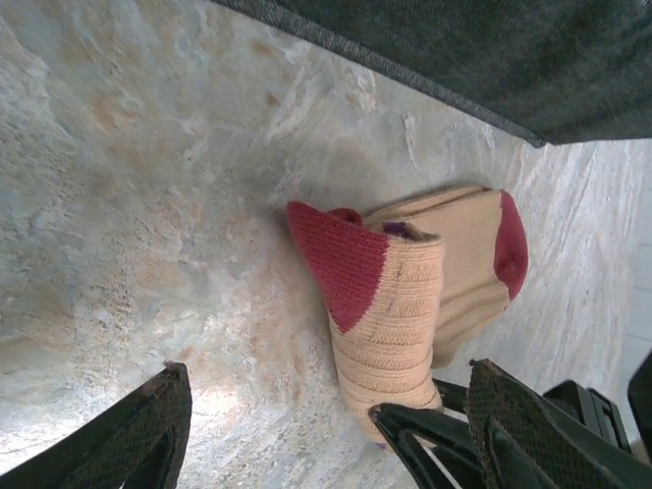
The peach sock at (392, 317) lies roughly 47mm from the fingertips.
